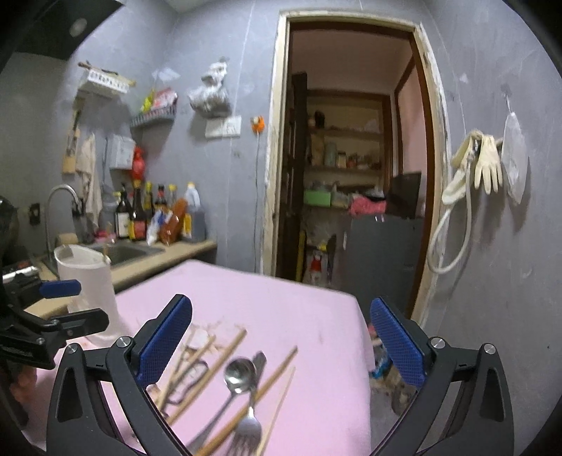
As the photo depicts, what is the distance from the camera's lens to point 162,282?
0.461 m

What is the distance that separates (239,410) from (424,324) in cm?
94.7

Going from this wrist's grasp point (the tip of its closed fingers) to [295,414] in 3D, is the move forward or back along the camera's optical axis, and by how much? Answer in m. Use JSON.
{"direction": "forward", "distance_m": 0.038}

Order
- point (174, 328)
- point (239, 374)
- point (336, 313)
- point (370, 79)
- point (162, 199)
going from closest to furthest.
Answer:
point (174, 328) → point (239, 374) → point (336, 313) → point (162, 199) → point (370, 79)

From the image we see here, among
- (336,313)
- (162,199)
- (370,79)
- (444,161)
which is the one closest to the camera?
(336,313)

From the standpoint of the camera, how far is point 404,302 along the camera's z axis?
1135 millimetres

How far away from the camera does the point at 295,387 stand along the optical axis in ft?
0.686

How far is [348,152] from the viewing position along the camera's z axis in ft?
6.489

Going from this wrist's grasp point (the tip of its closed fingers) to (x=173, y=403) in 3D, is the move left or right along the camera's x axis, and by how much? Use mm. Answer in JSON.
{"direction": "left", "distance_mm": 116}

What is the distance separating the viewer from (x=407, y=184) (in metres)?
1.199

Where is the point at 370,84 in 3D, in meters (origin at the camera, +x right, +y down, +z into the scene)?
(0.930, -1.526, 1.657)

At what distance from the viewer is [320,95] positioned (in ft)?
6.089

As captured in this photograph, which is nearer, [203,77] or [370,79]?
[203,77]

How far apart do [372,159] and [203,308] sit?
2068 millimetres

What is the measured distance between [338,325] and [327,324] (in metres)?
0.019

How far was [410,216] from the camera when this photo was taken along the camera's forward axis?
1129 millimetres

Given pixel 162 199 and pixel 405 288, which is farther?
pixel 405 288

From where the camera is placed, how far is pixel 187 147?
2.942ft

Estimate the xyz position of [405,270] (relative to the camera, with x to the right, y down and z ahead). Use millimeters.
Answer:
(755, 215, 1114)

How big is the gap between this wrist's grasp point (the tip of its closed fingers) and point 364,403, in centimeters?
18.8

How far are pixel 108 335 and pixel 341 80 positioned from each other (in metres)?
2.450

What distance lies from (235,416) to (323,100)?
95.38 inches

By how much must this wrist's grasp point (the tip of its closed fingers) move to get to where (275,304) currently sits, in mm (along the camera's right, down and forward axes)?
(-8, 104, 288)

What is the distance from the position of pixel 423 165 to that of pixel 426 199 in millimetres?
523

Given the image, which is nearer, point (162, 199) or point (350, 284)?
point (162, 199)

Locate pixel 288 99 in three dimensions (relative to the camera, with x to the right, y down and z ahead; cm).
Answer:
(4.9, -65.6, 90.8)

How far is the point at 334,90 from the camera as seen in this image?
1.780m
